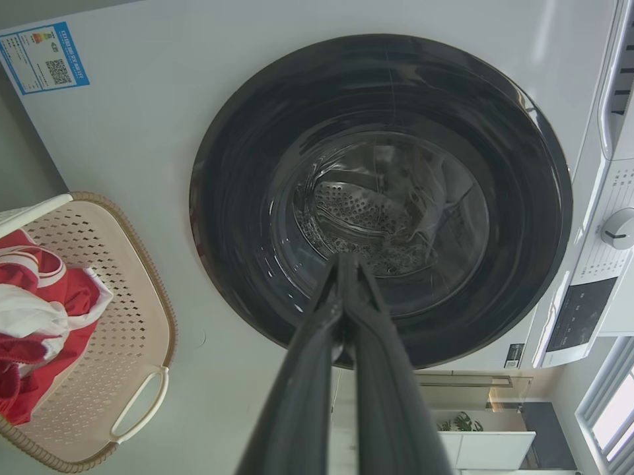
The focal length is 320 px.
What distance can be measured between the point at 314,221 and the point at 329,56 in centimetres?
24.4

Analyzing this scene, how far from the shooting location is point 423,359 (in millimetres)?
522

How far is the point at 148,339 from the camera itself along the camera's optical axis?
1.753 feet

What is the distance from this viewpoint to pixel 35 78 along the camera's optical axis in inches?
16.81

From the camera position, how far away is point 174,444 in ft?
2.526

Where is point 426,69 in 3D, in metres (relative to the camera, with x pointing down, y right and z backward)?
(-0.174, 0.114, -0.327)

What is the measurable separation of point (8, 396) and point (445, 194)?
0.563m

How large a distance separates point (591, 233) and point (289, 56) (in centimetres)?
47.0

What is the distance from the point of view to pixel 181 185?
46.7 centimetres

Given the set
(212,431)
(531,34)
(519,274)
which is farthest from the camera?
(212,431)

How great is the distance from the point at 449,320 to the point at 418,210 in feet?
0.607

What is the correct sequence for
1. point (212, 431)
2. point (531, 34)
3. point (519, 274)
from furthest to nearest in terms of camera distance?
point (212, 431) → point (519, 274) → point (531, 34)

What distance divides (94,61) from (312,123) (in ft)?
0.901

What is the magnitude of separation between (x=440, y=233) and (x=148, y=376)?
19.83 inches

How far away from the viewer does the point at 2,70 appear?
1.445 feet

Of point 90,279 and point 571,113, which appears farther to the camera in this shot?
point 90,279

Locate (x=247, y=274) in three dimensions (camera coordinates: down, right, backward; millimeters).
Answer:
(57, -106, -503)

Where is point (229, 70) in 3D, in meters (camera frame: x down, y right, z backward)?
(-0.193, -0.100, -0.384)

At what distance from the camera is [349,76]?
35.0 cm

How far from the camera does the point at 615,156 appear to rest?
366mm

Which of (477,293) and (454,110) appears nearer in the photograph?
(454,110)

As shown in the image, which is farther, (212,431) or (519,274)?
(212,431)

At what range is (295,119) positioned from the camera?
0.394 meters
